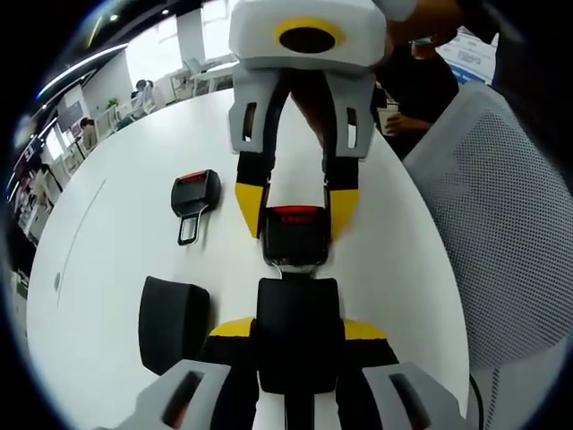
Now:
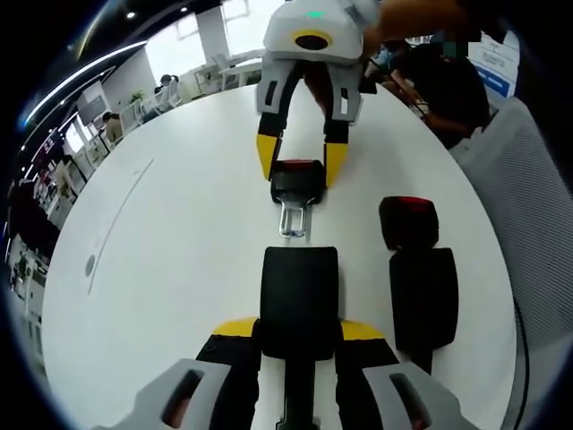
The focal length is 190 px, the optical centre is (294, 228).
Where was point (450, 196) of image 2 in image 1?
[381, 207]
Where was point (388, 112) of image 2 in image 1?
hidden
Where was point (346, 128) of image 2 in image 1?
moved
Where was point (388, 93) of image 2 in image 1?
hidden
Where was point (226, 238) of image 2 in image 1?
[135, 263]
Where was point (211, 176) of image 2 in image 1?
[136, 200]
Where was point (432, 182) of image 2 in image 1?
hidden
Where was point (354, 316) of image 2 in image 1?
hidden
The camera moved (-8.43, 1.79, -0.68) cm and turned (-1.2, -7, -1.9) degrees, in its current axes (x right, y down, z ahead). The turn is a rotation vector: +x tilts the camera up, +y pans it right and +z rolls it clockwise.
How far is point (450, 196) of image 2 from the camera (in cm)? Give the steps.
Same point in image 1: (381, 207)
Lens distortion: too large to triangulate
Estimated depth ≈ 17.8 cm
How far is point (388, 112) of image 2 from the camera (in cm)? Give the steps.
Same point in image 1: hidden, so can't triangulate
Estimated depth ≈ 30.6 cm
